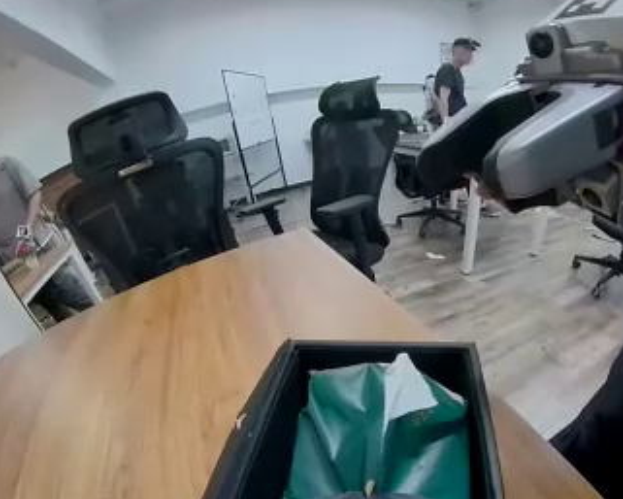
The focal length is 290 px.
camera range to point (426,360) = 16.0 cm.
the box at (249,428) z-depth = 13.7 cm.
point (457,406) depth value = 11.5 cm.
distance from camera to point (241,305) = 45.0 cm.
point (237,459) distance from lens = 12.1 cm.
